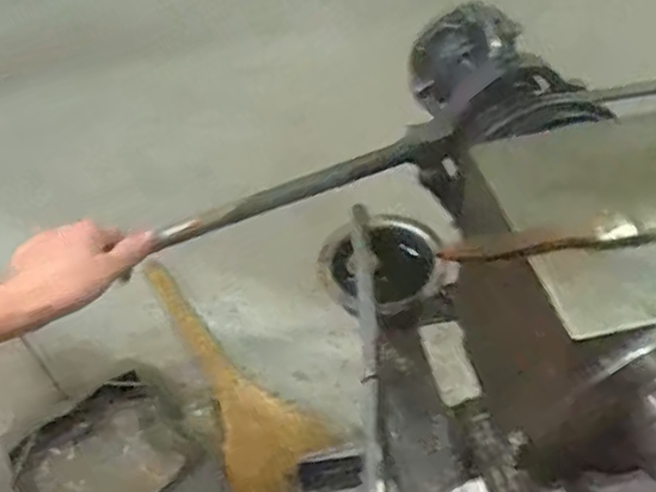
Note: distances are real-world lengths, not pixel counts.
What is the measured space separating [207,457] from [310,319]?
1.289 feet

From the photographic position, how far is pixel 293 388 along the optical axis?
1613 millimetres

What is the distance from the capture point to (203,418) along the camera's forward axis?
1.59 m

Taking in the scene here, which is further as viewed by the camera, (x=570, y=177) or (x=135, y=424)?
(x=135, y=424)

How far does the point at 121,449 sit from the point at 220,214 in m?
1.06

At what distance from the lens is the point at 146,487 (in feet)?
4.80

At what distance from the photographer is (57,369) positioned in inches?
62.68

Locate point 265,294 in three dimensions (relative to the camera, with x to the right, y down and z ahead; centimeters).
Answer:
(-14.8, 11.5, 172.1)

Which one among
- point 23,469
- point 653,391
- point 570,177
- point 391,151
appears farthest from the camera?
point 23,469

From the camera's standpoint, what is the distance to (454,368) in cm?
72.2

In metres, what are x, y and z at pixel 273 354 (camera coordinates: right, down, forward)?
(-0.126, 0.249, 1.664)

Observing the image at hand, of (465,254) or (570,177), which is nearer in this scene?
(465,254)

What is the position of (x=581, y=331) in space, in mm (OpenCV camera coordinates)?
(138, 47, 394)

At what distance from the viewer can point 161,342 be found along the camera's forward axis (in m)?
1.66

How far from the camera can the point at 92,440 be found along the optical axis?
152.3cm

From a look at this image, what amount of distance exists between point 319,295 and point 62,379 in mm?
599

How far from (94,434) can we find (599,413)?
1299 millimetres

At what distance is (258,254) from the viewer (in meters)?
1.74

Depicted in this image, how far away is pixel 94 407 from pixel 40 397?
0.12 metres

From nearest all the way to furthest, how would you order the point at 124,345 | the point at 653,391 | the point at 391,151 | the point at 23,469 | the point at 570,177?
the point at 653,391
the point at 570,177
the point at 391,151
the point at 23,469
the point at 124,345

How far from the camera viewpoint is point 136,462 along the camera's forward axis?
1.50 meters

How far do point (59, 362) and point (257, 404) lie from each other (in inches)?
17.62

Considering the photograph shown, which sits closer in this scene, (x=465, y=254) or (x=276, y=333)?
(x=465, y=254)
